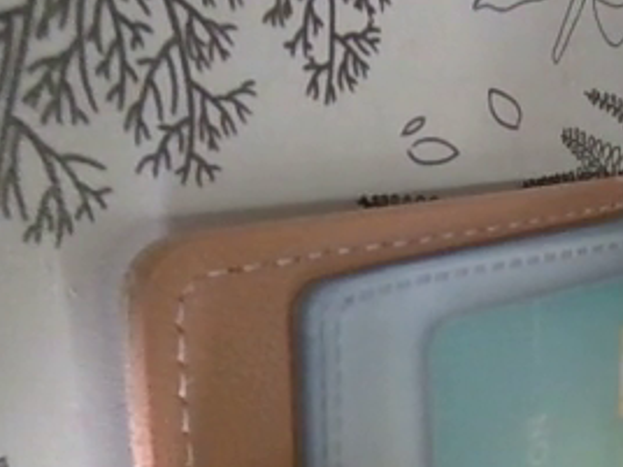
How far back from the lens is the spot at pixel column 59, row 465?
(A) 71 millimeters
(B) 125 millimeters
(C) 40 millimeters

(A) 71 millimeters

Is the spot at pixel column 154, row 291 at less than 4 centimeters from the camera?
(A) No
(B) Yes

(A) No

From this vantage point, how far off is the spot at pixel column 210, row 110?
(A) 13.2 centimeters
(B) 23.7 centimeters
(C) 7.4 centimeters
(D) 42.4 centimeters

(C) 7.4 centimeters

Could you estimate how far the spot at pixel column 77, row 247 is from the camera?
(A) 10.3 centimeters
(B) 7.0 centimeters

(B) 7.0 centimeters

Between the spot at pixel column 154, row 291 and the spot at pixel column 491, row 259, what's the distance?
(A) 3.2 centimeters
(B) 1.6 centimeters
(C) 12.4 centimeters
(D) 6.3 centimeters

(A) 3.2 centimeters

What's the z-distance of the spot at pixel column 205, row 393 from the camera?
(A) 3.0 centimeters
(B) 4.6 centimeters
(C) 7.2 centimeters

(C) 7.2 centimeters

